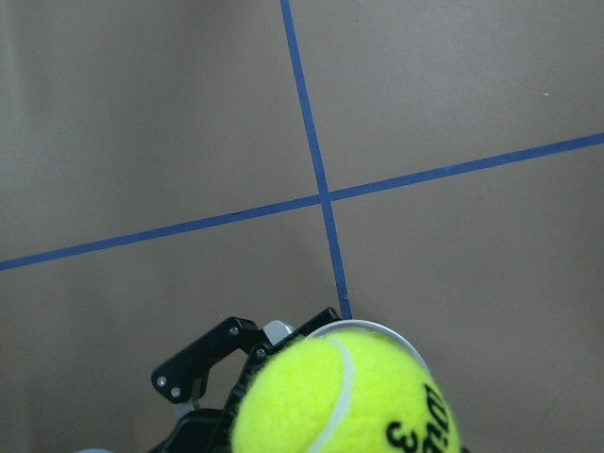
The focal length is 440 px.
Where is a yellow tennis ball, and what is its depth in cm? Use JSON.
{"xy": [344, 391], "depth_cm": 12.0}
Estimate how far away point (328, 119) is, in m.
0.463
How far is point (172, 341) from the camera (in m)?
0.453
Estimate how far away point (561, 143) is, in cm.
42.0
